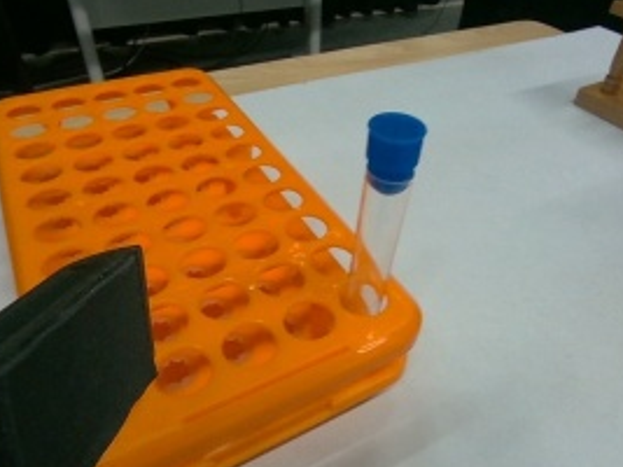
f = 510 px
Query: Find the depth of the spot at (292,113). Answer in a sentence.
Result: The camera is 39.8 centimeters from the spot at (292,113).
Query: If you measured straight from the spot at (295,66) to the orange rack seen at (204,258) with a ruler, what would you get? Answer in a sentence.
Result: It comes to 35.8 centimeters.
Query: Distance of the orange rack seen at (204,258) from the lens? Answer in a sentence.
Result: It's about 20.5 centimeters away.
